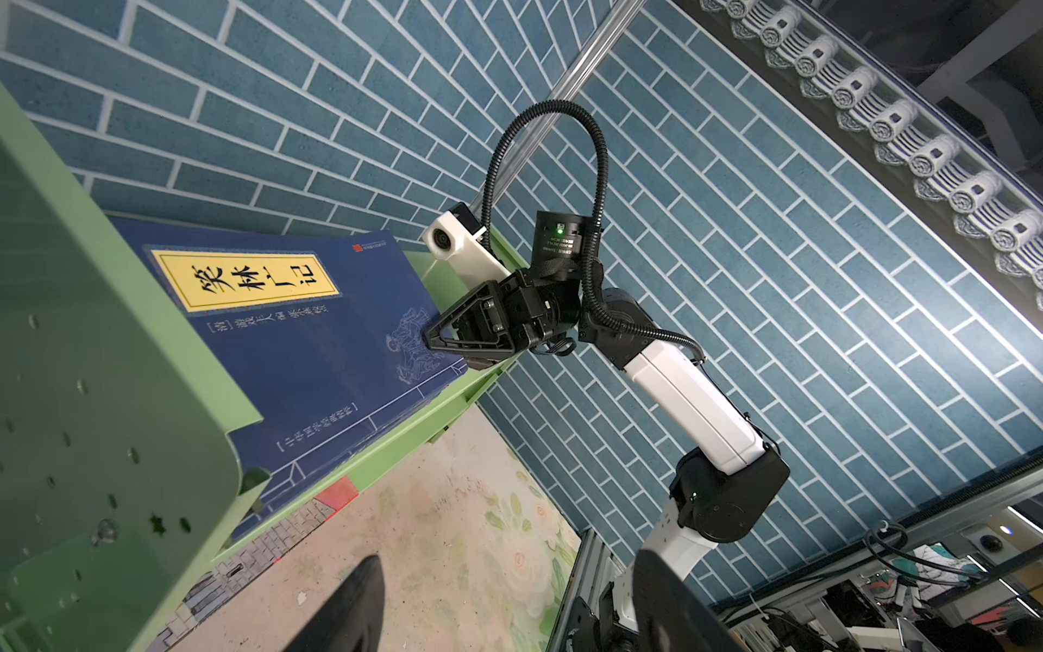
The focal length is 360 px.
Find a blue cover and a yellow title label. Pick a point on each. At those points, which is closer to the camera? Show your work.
Blue cover: pixel (338, 370), depth: about 22.6 cm
Yellow title label: pixel (215, 279), depth: about 18.8 cm
Comparison: 18.8 < 22.6
Closer: yellow title label
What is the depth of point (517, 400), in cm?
93.7
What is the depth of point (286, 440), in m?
0.182
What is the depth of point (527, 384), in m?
0.920
